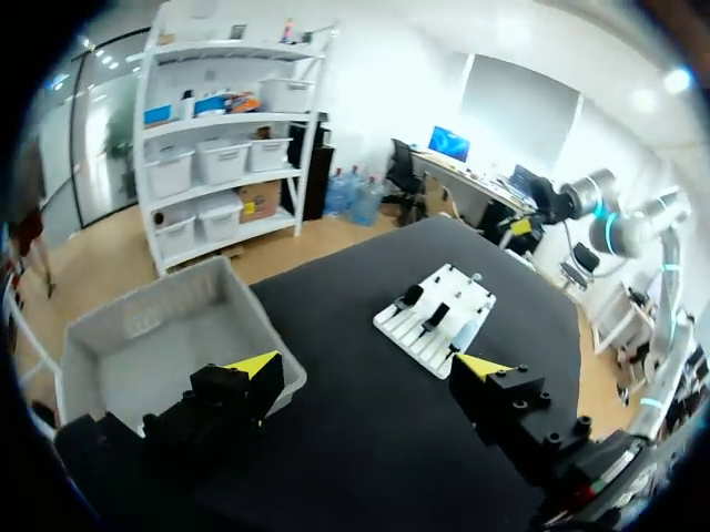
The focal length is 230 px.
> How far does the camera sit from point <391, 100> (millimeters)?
It's roughly 2111 millimeters from the lens.
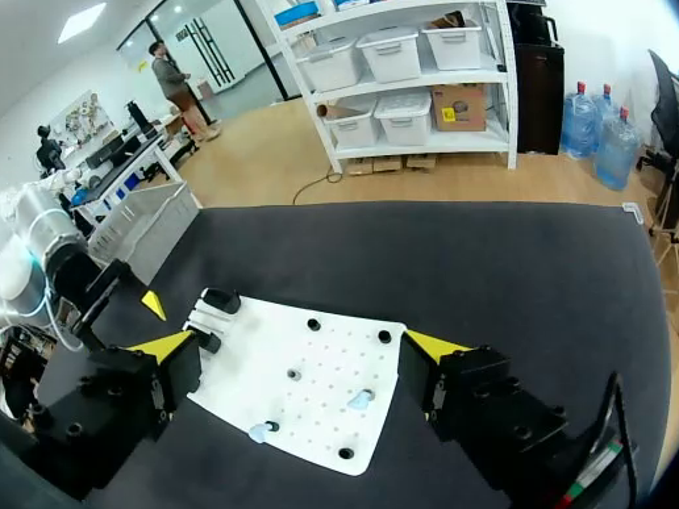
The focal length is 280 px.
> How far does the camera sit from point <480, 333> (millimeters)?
It's roughly 245 millimeters from the lens.
